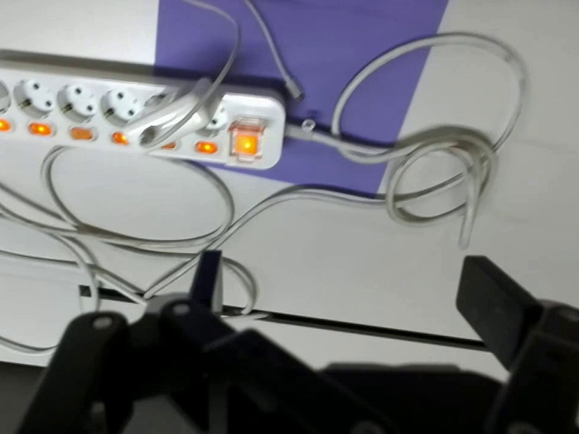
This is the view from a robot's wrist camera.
Question: Give me the depth of the adapter @ 113,114.
Answer: about 43.2 centimeters

Question: Order the larger orange switch @ 246,143 and the white charger @ 180,114 by distance to the camera: which is closest?
Answer: the white charger

Question: In terms of distance from the camera, by what margin does point 142,220 exceed point 278,138?
Answer: about 9.8 centimeters

Question: What depth would a depth sensor at the camera report for point 383,44?
Answer: about 42.7 centimeters

